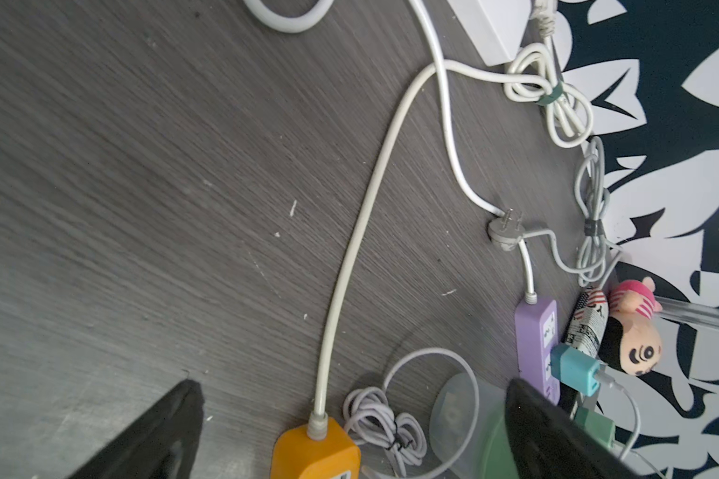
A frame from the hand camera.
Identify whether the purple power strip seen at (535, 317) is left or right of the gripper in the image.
Right
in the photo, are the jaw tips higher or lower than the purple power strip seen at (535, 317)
Lower
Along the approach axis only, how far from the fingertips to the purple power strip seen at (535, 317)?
225 millimetres
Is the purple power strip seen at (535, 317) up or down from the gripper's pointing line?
Down
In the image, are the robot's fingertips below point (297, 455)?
No
